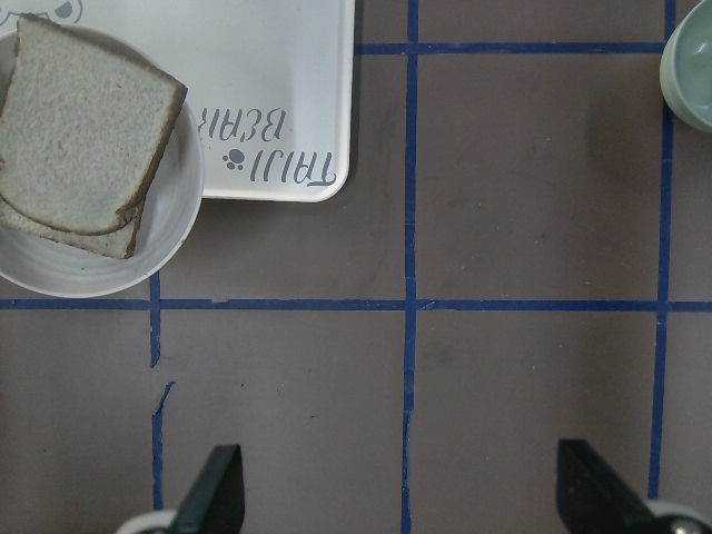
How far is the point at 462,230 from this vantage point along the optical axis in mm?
489

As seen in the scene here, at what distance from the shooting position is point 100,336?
1.629ft

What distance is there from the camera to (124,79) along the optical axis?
326 millimetres

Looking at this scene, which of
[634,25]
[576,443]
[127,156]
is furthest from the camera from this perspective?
[634,25]

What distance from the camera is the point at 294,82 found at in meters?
0.481

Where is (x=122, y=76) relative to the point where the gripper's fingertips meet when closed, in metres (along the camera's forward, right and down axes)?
(0.166, -0.160, -0.178)

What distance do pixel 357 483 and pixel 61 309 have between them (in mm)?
332

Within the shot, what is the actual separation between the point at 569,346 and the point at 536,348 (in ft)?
0.100

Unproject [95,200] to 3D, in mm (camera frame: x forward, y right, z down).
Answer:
(339, -173, -44)

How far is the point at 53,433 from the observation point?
504 millimetres

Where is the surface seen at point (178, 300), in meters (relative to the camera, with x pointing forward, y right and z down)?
(0.495, -0.172, 0.032)

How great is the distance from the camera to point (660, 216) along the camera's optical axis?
484mm

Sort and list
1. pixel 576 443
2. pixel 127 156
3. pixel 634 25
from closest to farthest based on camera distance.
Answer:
pixel 576 443 → pixel 127 156 → pixel 634 25

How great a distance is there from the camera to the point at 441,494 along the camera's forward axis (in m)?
0.505

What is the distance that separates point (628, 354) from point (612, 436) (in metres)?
0.081

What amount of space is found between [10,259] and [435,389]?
0.369m

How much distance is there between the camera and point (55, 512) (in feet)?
1.673

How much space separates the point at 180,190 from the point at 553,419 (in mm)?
395

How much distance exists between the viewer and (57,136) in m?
0.331

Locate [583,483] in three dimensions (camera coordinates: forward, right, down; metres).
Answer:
(0.129, 0.056, 0.054)

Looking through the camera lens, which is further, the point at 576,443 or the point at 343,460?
the point at 343,460

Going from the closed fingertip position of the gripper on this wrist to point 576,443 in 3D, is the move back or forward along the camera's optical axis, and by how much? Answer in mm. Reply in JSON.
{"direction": "back", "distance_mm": 20}

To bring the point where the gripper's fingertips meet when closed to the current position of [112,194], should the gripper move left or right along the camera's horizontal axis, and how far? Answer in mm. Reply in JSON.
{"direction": "left", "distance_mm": 173}

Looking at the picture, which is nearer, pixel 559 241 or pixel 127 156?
pixel 127 156

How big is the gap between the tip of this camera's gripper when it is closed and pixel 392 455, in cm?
36.6

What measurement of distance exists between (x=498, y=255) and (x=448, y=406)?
0.153 m
